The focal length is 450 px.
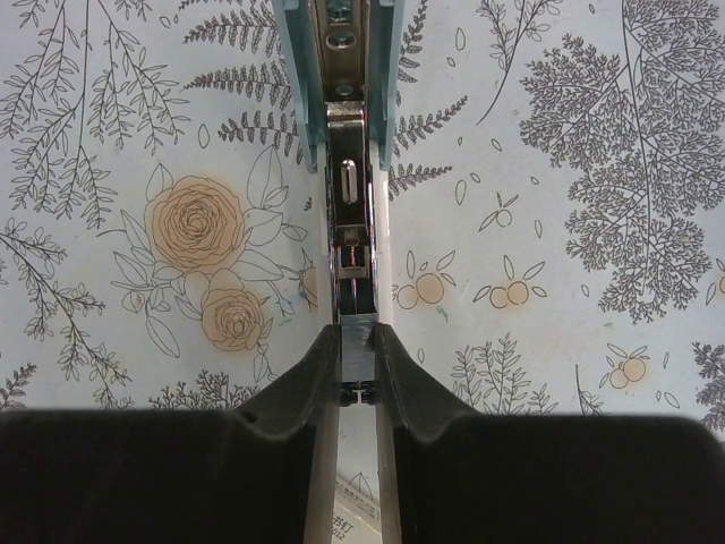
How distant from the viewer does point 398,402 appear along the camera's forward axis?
0.081 meters

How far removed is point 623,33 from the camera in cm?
17.5

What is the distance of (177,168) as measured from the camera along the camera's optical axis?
0.584ft

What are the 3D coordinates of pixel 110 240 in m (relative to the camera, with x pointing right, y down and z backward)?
(-0.103, -0.015, -0.180)

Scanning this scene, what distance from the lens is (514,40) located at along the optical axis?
17.5cm

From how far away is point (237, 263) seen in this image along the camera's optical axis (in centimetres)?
18.2

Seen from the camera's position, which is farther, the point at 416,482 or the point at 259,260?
the point at 259,260

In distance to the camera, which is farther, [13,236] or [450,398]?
[13,236]

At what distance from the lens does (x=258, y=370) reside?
0.610 feet

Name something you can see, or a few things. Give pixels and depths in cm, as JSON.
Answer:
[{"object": "light blue stapler", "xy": [335, 68], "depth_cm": 12.4}]

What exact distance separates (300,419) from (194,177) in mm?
137

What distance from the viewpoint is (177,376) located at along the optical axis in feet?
0.610

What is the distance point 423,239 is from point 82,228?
0.139 meters

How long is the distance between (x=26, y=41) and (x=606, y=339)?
26.3cm

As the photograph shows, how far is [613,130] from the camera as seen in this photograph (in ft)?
0.585

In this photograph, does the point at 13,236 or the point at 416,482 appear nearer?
the point at 416,482

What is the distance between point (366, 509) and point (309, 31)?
0.560 ft

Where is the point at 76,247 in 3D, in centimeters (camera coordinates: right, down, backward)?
(-11.7, -1.2, -18.1)
